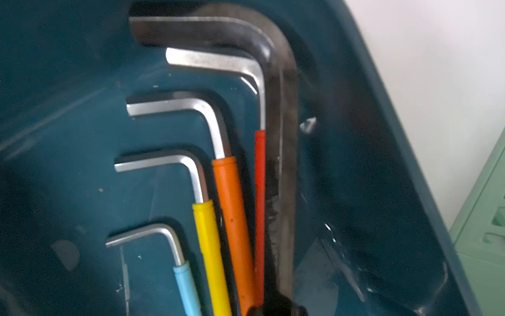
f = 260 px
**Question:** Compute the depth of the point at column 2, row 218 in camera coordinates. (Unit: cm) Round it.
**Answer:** ~10 cm

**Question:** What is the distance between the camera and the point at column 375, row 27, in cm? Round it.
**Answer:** ~17 cm

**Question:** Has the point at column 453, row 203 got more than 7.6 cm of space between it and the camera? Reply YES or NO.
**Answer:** YES

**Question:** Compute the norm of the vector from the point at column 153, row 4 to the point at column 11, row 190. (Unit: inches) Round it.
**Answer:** ~3 in

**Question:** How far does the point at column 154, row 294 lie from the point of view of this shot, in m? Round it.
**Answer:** ~0.12 m

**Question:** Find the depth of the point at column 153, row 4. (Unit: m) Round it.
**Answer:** ~0.08 m

